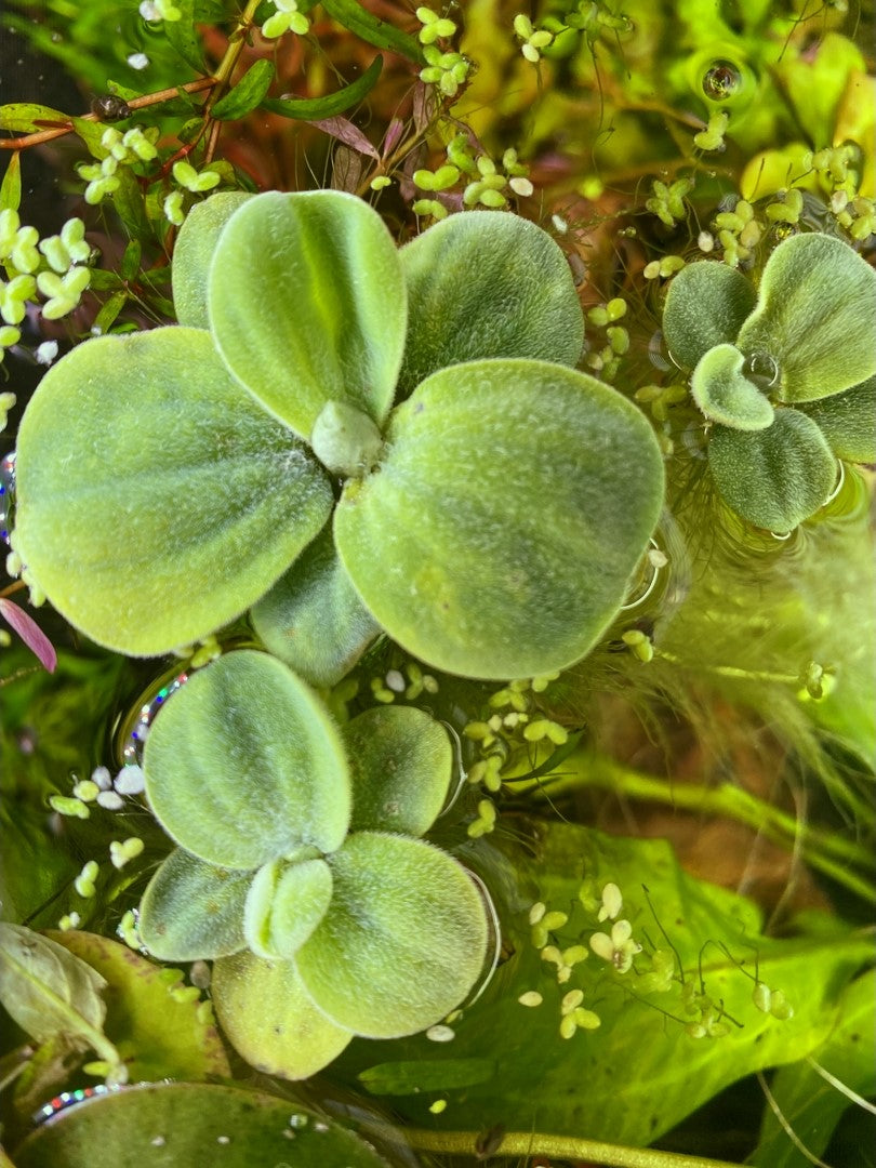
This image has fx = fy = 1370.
the dwarf water lettuce at x=342, y=449 span across: 0.060 meters
the dwarf water lettuce at x=342, y=449 distance from lens: 0.127 meters
